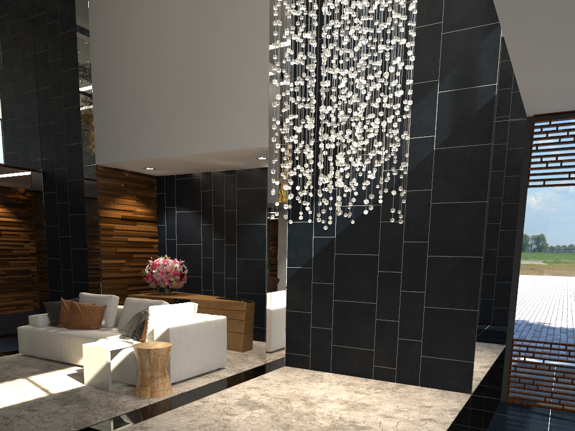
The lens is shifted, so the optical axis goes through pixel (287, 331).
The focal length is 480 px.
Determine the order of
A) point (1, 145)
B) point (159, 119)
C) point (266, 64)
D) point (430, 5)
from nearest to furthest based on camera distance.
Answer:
point (430, 5) < point (266, 64) < point (159, 119) < point (1, 145)

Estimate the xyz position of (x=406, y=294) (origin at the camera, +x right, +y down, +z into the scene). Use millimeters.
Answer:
(1343, -421, 5450)

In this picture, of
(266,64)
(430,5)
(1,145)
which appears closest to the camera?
(430,5)

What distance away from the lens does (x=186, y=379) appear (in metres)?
5.62

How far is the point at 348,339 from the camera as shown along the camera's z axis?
588 cm

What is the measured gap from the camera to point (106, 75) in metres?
7.27

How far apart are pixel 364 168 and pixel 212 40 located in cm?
301

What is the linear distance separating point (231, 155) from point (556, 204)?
415 centimetres

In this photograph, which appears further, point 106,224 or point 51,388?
point 106,224

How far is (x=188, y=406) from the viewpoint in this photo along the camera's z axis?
4673 millimetres

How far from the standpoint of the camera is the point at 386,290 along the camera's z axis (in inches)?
219

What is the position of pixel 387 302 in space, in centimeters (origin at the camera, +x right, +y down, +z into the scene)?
(115, -34, 558)

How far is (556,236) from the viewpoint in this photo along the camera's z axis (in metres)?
4.65

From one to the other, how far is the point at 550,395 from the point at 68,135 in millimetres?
7866

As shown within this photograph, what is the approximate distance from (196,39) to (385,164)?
320cm

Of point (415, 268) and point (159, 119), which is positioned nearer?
point (415, 268)

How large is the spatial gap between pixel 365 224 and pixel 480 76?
1.82 meters

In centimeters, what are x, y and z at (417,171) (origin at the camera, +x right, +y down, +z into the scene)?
(140, -173, 522)

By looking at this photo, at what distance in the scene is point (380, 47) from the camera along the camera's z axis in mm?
3803

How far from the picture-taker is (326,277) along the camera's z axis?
19.4ft

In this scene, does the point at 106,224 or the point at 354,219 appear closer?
the point at 354,219

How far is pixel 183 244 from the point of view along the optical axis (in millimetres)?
8631

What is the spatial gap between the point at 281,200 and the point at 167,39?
287 centimetres
